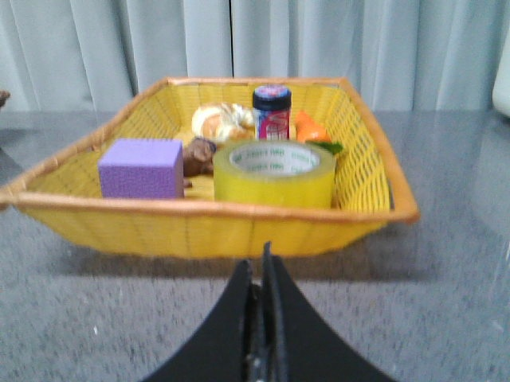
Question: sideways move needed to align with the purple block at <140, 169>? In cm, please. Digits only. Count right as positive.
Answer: -9.8

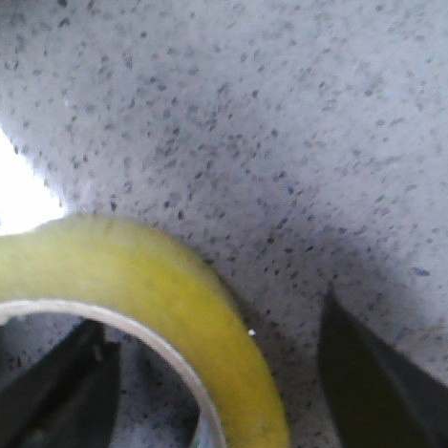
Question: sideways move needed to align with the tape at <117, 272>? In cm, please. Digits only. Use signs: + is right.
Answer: -2.2

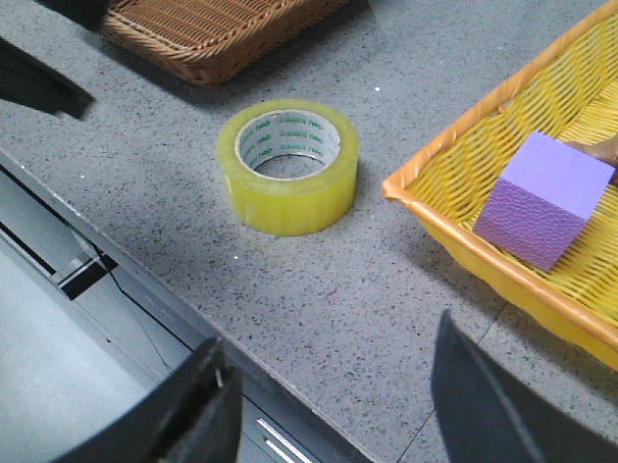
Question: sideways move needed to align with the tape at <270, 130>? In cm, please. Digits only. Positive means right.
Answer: -5.0

